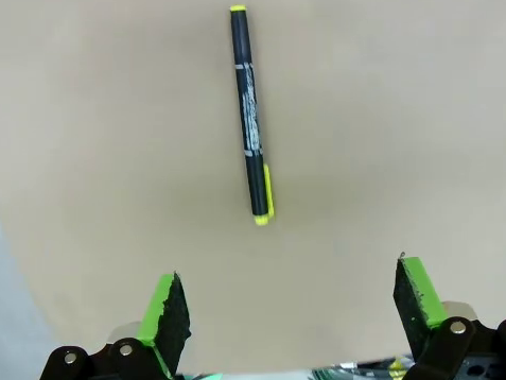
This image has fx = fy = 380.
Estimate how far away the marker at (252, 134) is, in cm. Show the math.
Actual span: about 13.7 cm
Edge pixels: (234, 5), (265, 224)
Span in the image = sqrt((265 - 234)^2 + (224 - 5)^2) = 221 px
Distance = focal length * actual span / span in the image = 380 * 13.7 / 221 = 23.6 cm
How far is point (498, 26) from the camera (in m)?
0.208
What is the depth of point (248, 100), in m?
0.223
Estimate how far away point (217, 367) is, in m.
0.302
